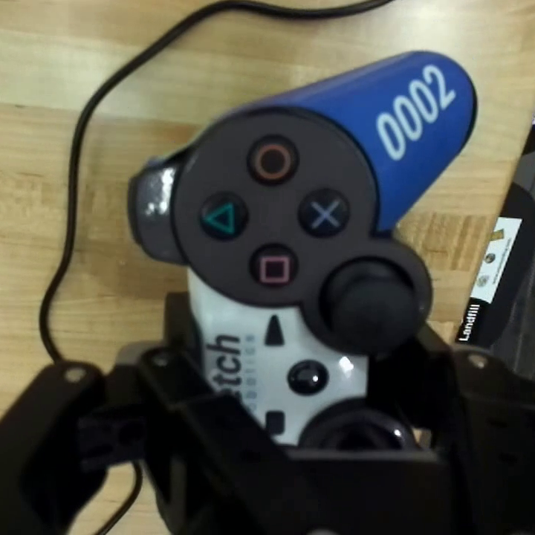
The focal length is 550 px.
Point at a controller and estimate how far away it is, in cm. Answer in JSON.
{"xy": [271, 206], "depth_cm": 12.5}
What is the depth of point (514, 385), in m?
0.115
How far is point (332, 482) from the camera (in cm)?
8.8
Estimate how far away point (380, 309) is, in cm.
12.6
